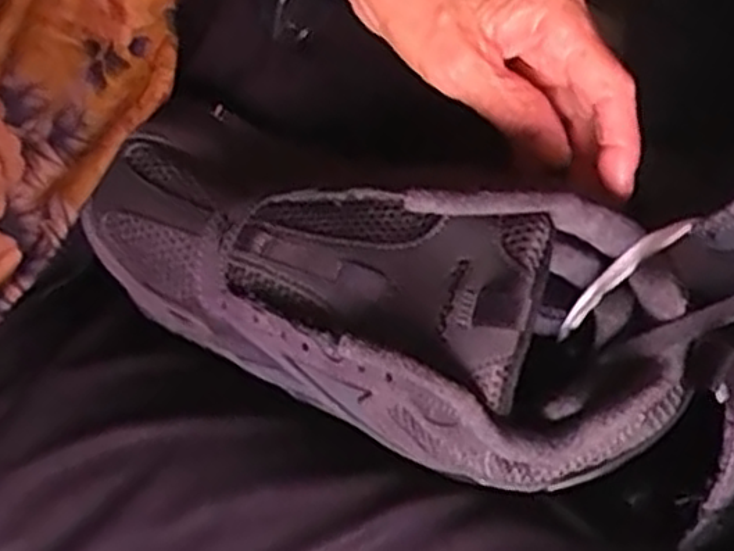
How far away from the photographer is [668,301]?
0.310 m

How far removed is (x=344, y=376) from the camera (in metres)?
0.322

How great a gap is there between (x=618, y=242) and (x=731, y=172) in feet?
0.464

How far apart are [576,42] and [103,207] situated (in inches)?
7.64

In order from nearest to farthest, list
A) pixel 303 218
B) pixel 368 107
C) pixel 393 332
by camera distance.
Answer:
pixel 393 332, pixel 303 218, pixel 368 107

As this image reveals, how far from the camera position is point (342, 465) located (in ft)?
1.158

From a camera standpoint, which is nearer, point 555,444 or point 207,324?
point 555,444

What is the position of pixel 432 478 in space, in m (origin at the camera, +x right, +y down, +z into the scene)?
(0.025, 0.077, 0.349)

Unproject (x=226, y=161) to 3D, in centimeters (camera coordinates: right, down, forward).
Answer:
(-5.7, -4.6, 37.6)

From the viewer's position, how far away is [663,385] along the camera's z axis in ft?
0.994

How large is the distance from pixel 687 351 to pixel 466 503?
0.102 m

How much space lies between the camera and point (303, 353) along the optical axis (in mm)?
329

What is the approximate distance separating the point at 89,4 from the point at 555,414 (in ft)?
0.792

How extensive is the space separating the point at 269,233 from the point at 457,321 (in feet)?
0.266

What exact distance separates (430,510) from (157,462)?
107mm

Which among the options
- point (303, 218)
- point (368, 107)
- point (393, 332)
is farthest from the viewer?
point (368, 107)

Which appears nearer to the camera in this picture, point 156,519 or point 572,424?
point 572,424

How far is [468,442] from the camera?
306 millimetres

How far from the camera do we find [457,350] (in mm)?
308

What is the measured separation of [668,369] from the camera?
1.004 feet

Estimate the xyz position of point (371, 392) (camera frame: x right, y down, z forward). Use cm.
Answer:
(0.1, 4.0, 31.7)

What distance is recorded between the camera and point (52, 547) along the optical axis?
36.4 centimetres
